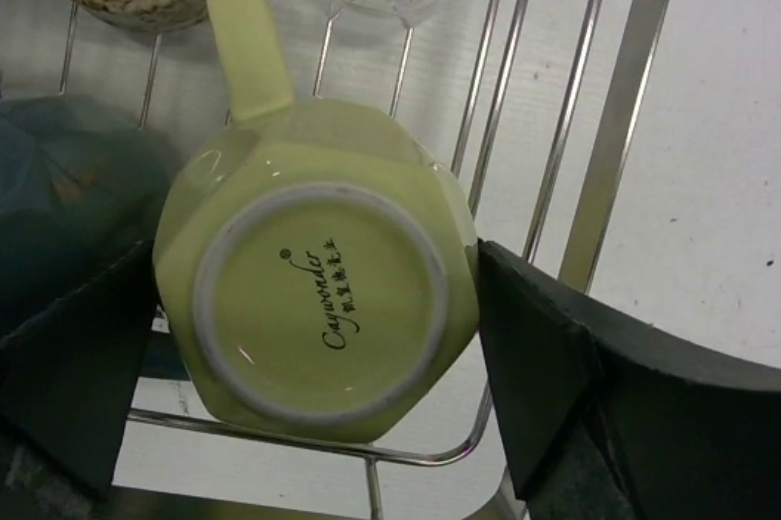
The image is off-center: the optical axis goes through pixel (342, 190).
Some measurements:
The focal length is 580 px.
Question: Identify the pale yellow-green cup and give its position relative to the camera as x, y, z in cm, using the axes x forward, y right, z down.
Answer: (10.5, -0.4, 0.9)

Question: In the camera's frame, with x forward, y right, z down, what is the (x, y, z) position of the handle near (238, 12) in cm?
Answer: (13.8, -2.5, -4.3)

